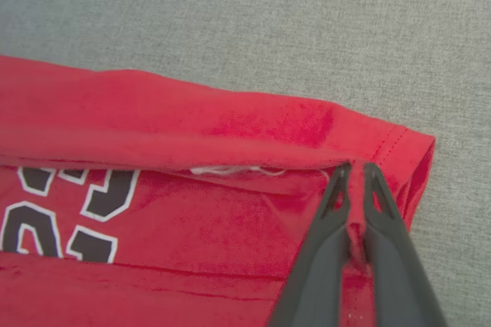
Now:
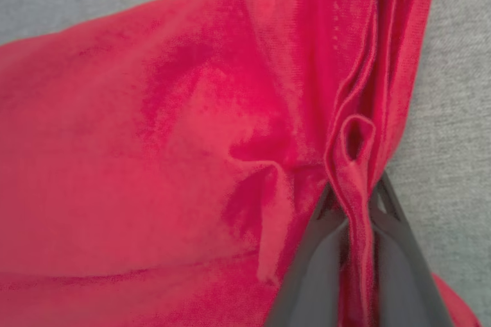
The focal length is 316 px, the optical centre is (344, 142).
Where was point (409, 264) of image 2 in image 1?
on the gripper
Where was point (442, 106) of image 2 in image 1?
out of view
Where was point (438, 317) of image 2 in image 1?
on the gripper
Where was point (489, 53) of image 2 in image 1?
out of view
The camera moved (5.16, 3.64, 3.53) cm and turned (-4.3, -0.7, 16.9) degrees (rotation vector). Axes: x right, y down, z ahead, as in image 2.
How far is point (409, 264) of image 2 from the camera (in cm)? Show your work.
In image 1: it moves with the camera, so can't triangulate
Depth by eye ≈ 6.5 cm
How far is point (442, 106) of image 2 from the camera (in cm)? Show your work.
In image 1: out of view, so can't triangulate
Depth by eye ≈ 9.6 cm
